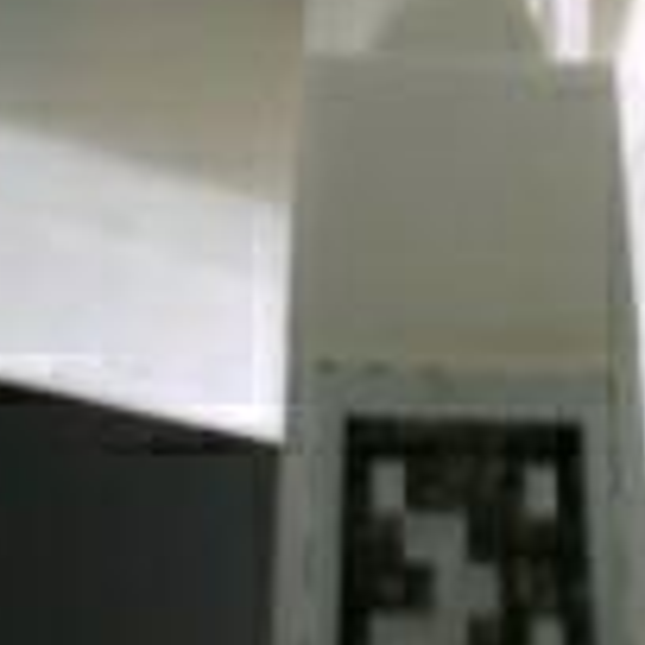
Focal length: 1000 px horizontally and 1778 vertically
Ranking pixel (129, 426) and pixel (325, 502) by depth, the farther comes out as pixel (129, 426).
Out of pixel (218, 597) and pixel (357, 243), closest to the camera is pixel (357, 243).
Going straight from pixel (357, 243) to pixel (218, 597) covers 143 mm.
The range from the camera to pixel (91, 142) is 124 mm.
Measured point to point, pixel (129, 426) and pixel (325, 502) are 124 mm apart.
Pixel (256, 281) appears at a camera distance of 131 mm.
